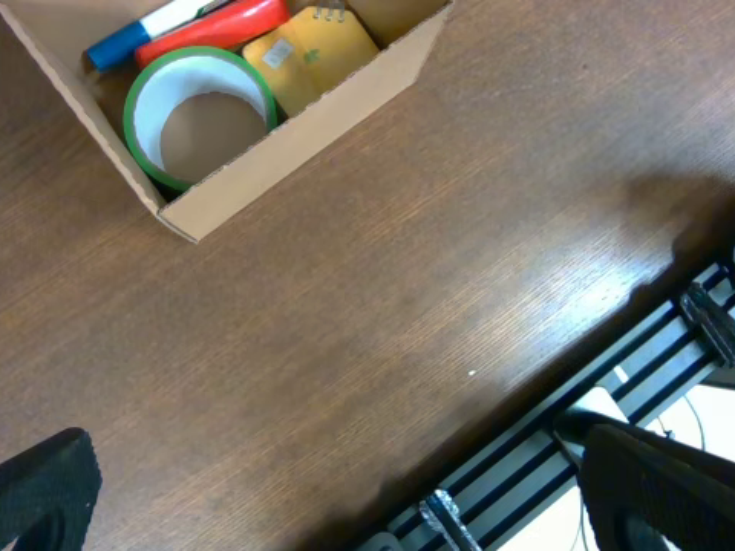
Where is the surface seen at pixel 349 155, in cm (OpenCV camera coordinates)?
(-1.3, -8.5, 35.3)

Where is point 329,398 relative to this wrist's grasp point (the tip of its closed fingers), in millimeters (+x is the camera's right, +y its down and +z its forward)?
(-21, 51, 246)

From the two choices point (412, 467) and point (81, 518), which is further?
point (412, 467)

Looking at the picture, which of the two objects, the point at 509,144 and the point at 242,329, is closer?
the point at 242,329

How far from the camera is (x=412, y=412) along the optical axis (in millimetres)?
348

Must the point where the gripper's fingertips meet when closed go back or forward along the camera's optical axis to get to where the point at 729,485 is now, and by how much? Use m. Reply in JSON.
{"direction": "back", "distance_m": 0.026}

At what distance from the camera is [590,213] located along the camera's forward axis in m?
0.375

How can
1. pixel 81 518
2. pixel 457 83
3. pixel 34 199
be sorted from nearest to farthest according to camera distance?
1. pixel 81 518
2. pixel 34 199
3. pixel 457 83

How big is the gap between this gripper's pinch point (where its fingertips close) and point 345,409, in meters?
0.254

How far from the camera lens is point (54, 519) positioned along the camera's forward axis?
0.260 ft

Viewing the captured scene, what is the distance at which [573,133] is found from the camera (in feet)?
1.236

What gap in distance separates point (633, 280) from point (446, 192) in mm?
155

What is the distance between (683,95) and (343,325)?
316 millimetres

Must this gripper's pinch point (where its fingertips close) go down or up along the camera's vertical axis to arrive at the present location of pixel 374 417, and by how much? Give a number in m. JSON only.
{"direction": "down", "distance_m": 0.064}

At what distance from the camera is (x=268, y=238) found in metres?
0.341

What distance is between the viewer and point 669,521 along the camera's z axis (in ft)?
0.240

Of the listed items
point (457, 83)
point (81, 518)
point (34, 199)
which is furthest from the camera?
point (457, 83)

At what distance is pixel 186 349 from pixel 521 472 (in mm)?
241

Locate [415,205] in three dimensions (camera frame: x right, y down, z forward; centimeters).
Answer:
(3.4, -5.0, 35.7)

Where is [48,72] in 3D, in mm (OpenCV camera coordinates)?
(-153, -97, 230)

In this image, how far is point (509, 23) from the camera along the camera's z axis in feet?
1.229

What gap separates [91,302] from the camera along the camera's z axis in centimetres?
32.3

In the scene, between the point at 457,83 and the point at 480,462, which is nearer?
the point at 480,462

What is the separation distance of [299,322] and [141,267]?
0.113m

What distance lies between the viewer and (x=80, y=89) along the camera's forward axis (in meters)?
0.289

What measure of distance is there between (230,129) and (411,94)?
0.131 meters

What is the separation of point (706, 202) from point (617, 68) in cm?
12.3
